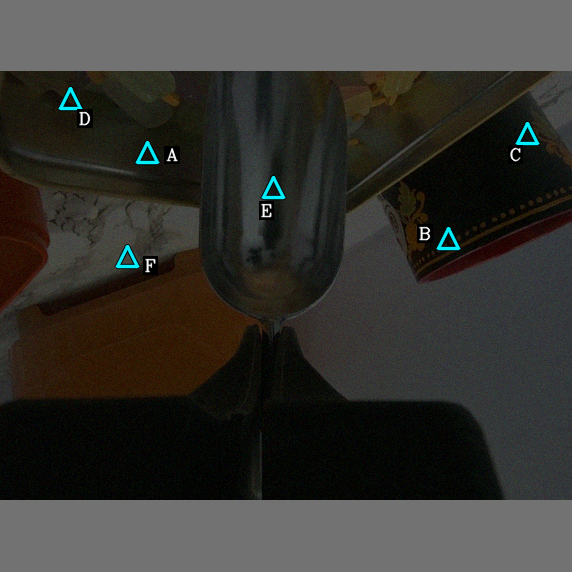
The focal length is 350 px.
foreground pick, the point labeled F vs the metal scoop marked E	the metal scoop marked E
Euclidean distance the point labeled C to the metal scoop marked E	15.1 centimetres
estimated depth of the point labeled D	11.4 centimetres
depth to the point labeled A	13.1 centimetres
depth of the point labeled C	17.7 centimetres
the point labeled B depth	18.9 centimetres
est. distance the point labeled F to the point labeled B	24.5 centimetres
